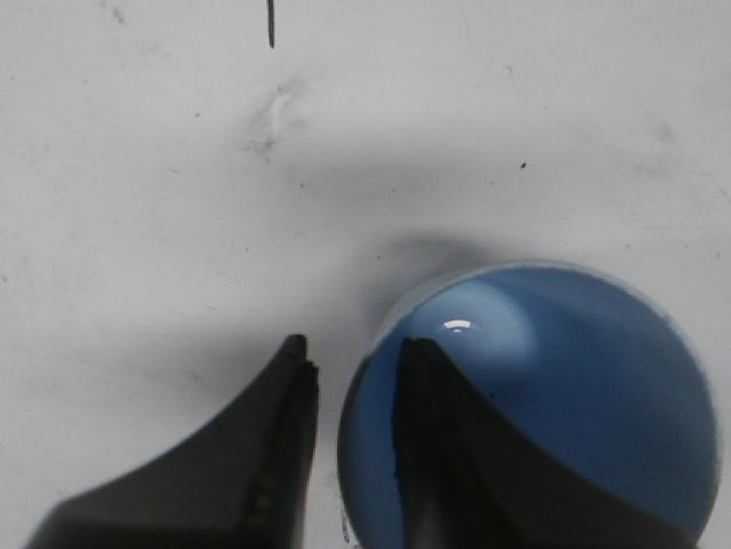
Would you say the spot at pixel column 652, row 251 sits under 30 centimeters away from the camera?
Answer: yes
Would you say the spot at pixel column 600, row 125 sits under 7.7 centimeters away from the camera?
Answer: no
Would you say the spot at pixel column 498, row 170 sits under 8.4 centimeters away from the camera?
Answer: no
Would you say the spot at pixel column 69, row 402 sits under 10 centimeters away from the camera?
Answer: no
Would you say the spot at pixel column 78, row 233 sits under 8 centimeters away from the camera?
Answer: no
Would you say the spot at pixel column 304, row 415 sits under 20 centimeters away from the camera?
Answer: yes
Checking: how far is the spot at pixel column 347, row 443 from my camera right now?
Answer: 14.9 centimeters
Please determine how far apart the spot at pixel column 69, row 402 and the spot at pixel column 600, row 125 are.
Answer: 20.2 centimeters
